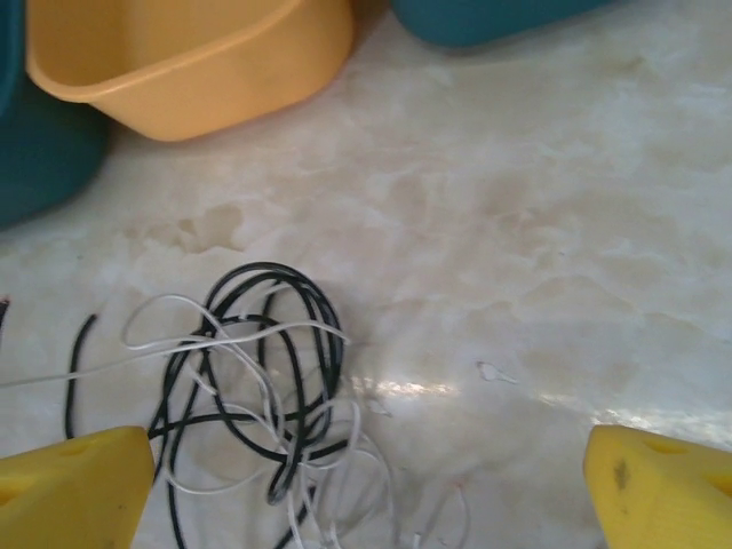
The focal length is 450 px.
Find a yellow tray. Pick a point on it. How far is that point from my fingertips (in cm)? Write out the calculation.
Where the fingertips would meet: pixel (369, 449), depth: about 9.3 cm
Yellow tray: pixel (181, 69), depth: about 18.9 cm
Forward = object depth - fingertip depth = 18.9 - 9.3 = 9.6 cm
Right of the fingertips: about -7.9 cm
Down from the fingertips: about -12.4 cm
Distance = sqrt(forward^2 + right^2 + down^2) = sqrt(9.6^2 + (-7.9)^2 + (-12.4)^2) = 17.6 cm
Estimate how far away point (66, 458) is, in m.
0.076
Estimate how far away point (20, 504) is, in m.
0.062
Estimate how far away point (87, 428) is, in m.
0.234
